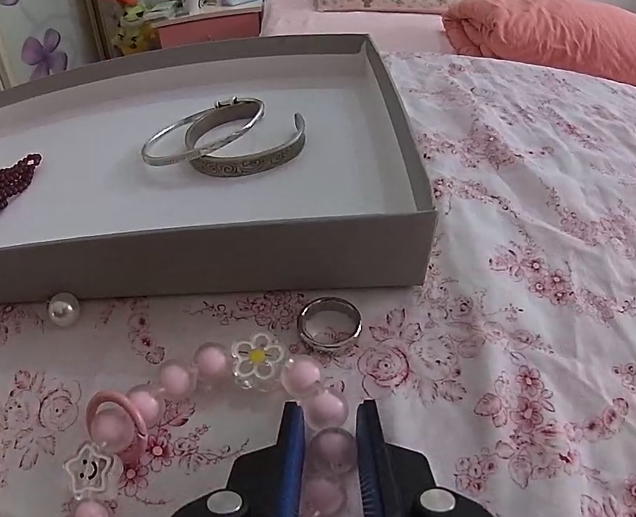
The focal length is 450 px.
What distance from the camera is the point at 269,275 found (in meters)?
0.152

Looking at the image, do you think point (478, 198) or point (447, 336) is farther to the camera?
point (478, 198)

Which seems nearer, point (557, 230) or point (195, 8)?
point (557, 230)

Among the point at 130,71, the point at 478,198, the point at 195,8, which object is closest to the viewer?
the point at 478,198

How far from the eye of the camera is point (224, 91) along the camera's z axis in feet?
0.936

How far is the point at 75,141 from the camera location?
25.8 cm

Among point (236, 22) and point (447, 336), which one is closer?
point (447, 336)

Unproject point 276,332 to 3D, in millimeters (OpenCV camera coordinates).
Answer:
(-14, 25, 149)

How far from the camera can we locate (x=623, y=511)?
0.308ft

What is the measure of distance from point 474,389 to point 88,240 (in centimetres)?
13.5

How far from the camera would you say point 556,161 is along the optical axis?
225mm

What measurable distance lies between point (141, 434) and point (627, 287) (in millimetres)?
194

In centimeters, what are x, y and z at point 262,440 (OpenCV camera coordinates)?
(-1.6, 5.2, 12.1)

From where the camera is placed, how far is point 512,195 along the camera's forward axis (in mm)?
200

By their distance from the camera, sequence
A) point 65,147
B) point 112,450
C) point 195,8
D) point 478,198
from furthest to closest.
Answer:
point 195,8
point 65,147
point 478,198
point 112,450

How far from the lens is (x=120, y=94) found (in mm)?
296

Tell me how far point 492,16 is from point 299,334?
3.507 ft

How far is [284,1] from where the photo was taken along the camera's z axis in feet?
5.318

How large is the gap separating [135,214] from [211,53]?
6.07 inches

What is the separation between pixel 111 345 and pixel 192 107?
0.181 metres

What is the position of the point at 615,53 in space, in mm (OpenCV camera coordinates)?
(726, -534, 842)

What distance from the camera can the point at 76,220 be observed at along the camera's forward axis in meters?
0.199

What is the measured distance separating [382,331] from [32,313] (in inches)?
5.60
